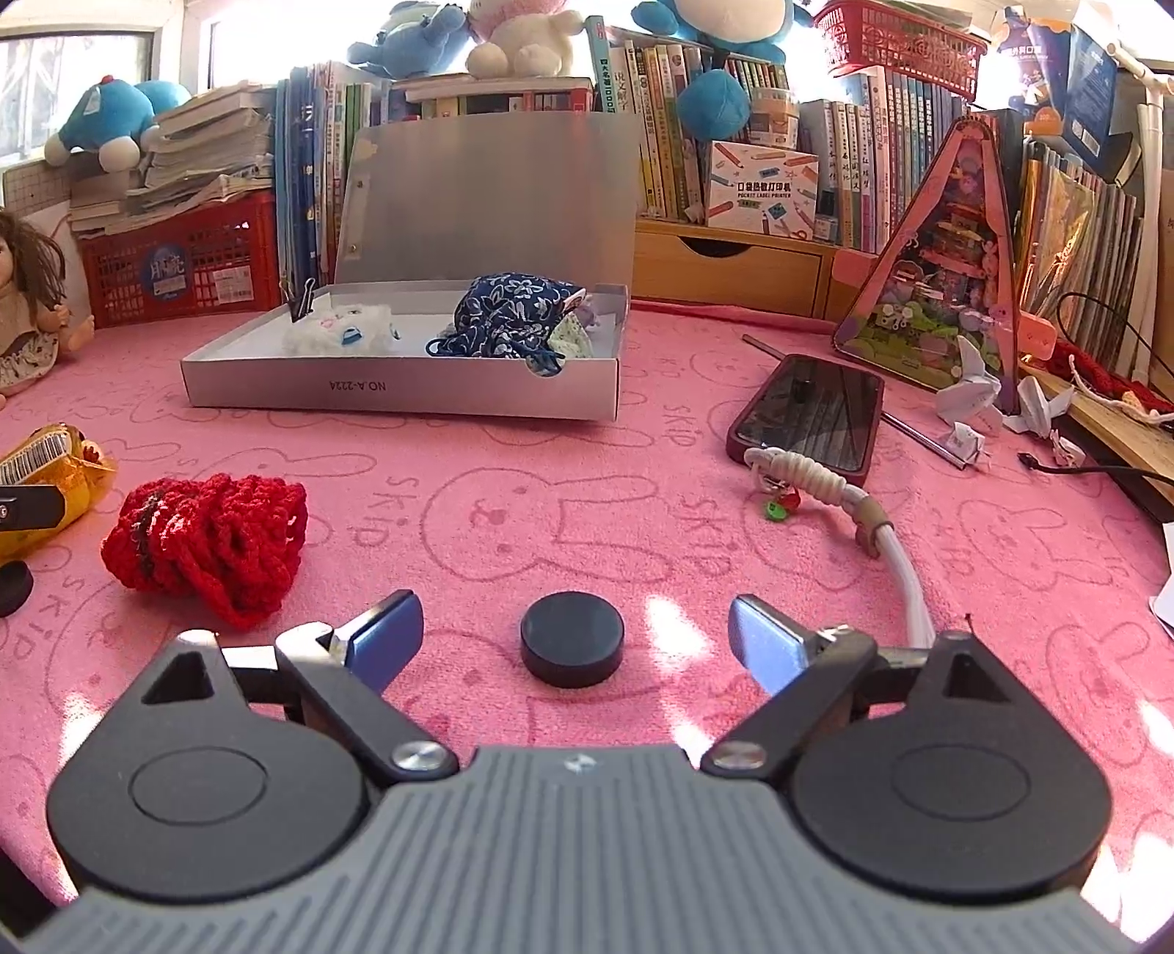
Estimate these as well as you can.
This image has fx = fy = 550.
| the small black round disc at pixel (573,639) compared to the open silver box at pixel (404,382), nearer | small black round disc |
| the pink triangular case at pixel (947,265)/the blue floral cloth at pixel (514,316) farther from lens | pink triangular case |
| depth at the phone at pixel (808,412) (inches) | 12 |
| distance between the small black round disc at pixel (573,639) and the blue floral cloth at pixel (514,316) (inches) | 8 |
